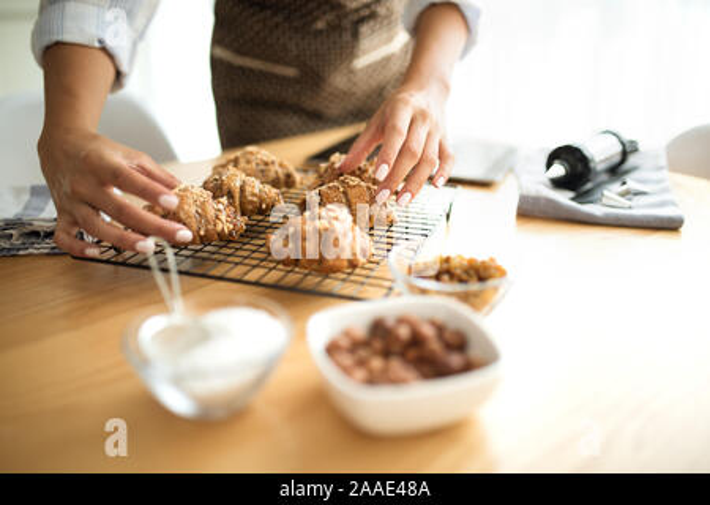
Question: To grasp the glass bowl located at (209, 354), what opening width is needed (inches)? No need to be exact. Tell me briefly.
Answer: To fit around the glass bowl located at (209, 354), the fingers should spread 4 in.

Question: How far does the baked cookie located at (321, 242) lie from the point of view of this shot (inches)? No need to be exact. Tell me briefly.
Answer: In camera coordinates, the baked cookie located at (321, 242) has a depth of 27 in.

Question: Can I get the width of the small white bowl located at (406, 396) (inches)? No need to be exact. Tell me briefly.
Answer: For the small white bowl located at (406, 396), the width is 5 in.

